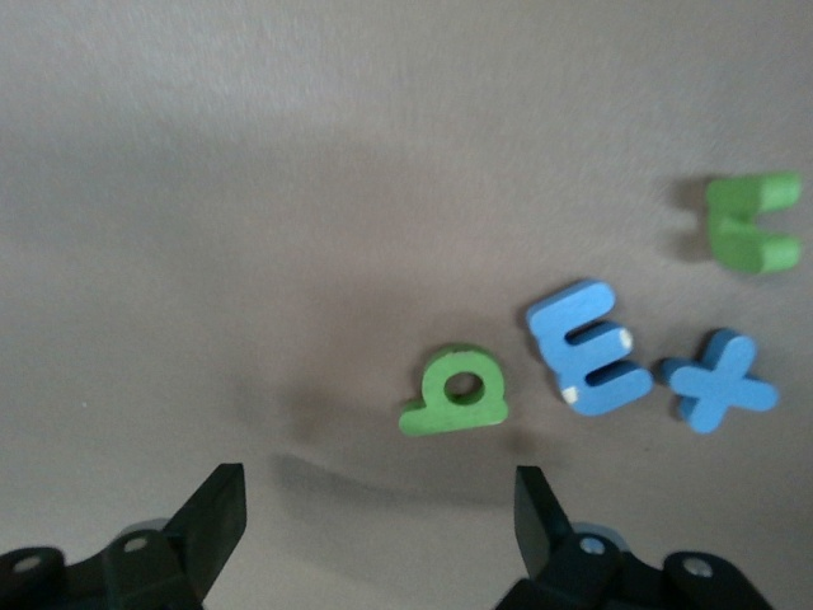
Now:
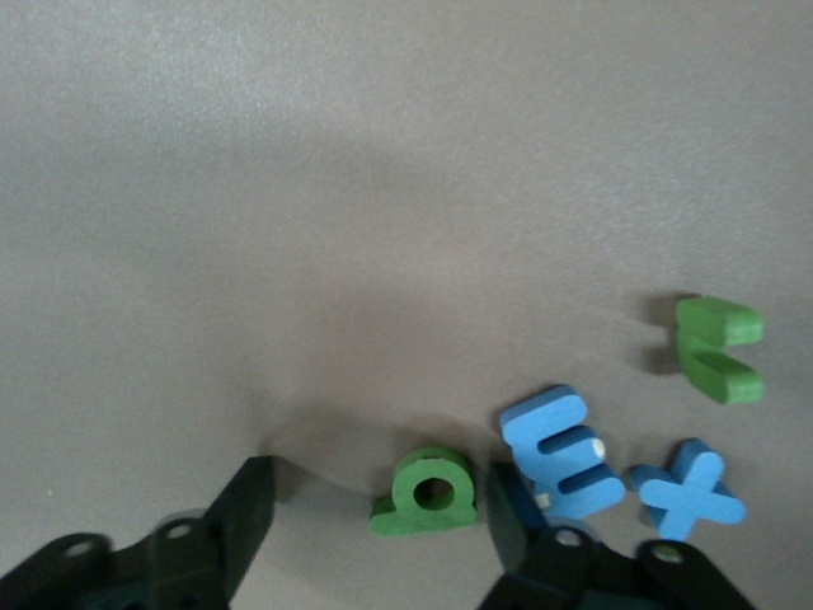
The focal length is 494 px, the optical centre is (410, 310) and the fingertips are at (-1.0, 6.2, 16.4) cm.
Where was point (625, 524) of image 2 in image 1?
[654, 419]
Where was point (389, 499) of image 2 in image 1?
[419, 397]
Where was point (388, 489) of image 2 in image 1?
[417, 388]
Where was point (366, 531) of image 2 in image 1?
[395, 435]
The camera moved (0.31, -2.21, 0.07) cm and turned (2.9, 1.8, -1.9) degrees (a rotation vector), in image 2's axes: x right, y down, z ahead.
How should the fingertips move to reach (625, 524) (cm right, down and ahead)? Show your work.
Match in image 1: (654, 419)
Lens distortion: small
Without the rotation = (654, 419) rotated by (-2.9, -1.8, 1.9) degrees = (634, 452)
Parallax in y = 452 - 524 = -72 px
Pixels from centre = 452 - 310 = 142 px
Depth = (focal length * move down - pixels from centre * move ahead) / parallax = (494 * (-2.21) - 142 * 0.07) / (-72) = (-1091.74 - 9.94) / (-72) = -1101.68 / (-72) = 15.3 cm
Right of the camera = (x - centre x) * depth / focal length = (625 - 410) * 15.3 / 494 = 6.7 cm
Down from the camera = (y - centre y) * depth / focal length = (524 - 310) * 15.3 / 494 = 6.6 cm
From the fingertips = (right, down, depth) - fingertips = (6.7, 6.6, 15.3) - (-1.0, 6.2, 16.4) = (7.7, 0.4, -1.1) cm
Would the fingertips close on that exact spot? no
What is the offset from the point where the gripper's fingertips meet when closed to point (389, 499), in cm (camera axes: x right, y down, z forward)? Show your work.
Match in image 1: (419, 397)
Lens distortion: small
Without the rotation = (419, 397) rotated by (-2.9, -1.8, 1.9) degrees = (400, 423)
Parallax in y = 423 - 499 = -76 px
Pixels from centre = 423 - 310 = 113 px
Depth = (focal length * move down - pixels from centre * move ahead) / parallax = (494 * (-2.21) - 113 * 0.07) / (-76) = (-1091.74 - 7.91) / (-76) = -1099.65 / (-76) = 14.5 cm
Right of the camera = (x - centre x) * depth / focal length = (389 - 410) * 14.5 / 494 = -0.6 cm
Down from the camera = (y - centre y) * depth / focal length = (499 - 310) * 14.5 / 494 = 5.5 cm
From the fingertips = (right, down, depth) - fingertips = (-0.6, 5.5, 14.5) - (-1.0, 6.2, 16.4) = (0.4, -0.7, -1.9) cm
Would the fingertips close on that exact spot? yes
